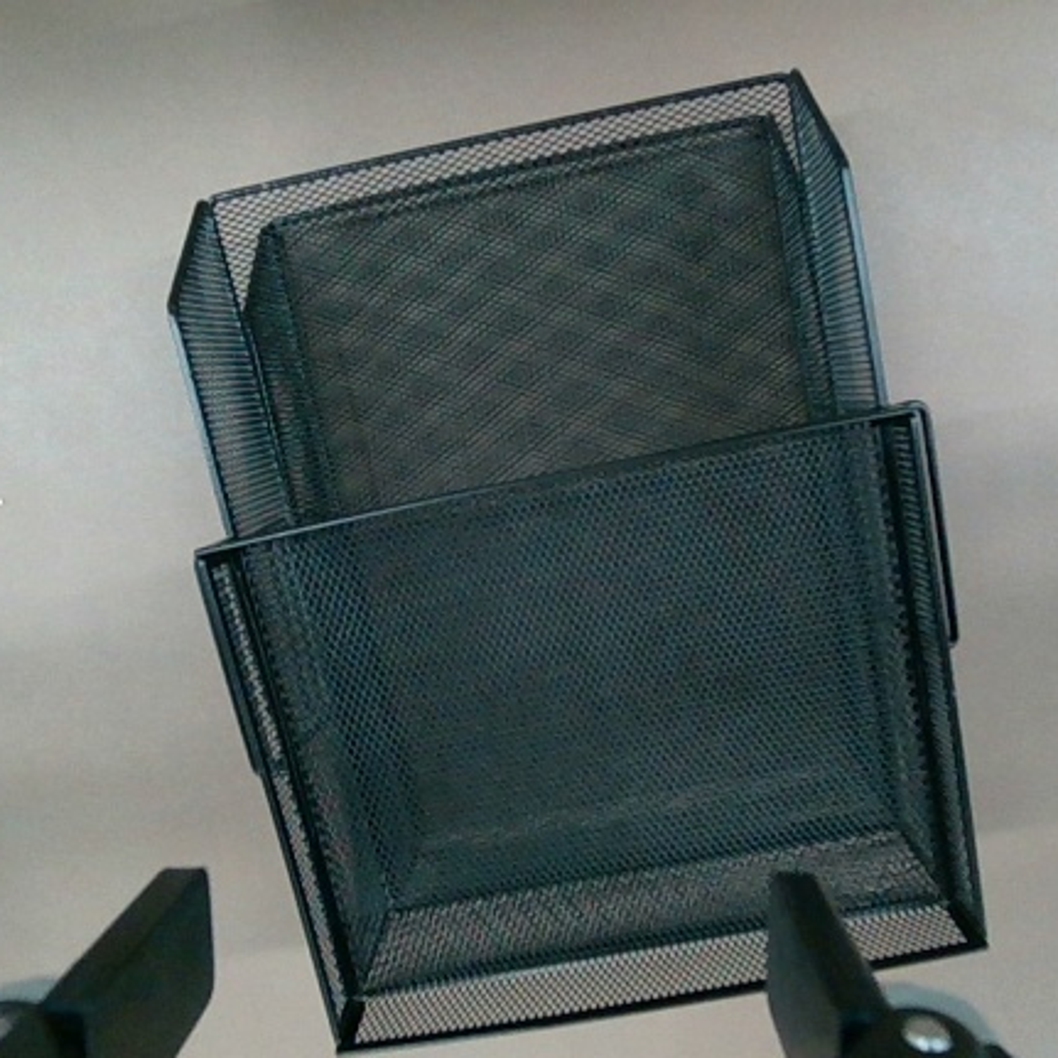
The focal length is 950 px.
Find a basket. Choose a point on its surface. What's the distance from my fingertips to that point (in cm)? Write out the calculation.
Where the fingertips would meet: pixel (498, 897), depth ≈ 16.4 cm
Basket: pixel (551, 708), depth ≈ 48.5 cm
Forward = object depth - fingertip depth = 48.5 - 16.4 = 32.1 cm
Right of the fingertips ≈ 0.6 cm
Down from the fingertips ≈ 2.0 cm
Straight-line distance = sqrt(forward^2 + right^2 + down^2) = sqrt(32.1^2 + 0.6^2 + 2.0^2) = 32.2 cm
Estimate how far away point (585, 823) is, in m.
0.488
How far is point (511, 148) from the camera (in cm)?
39.3
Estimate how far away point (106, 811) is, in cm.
50.6
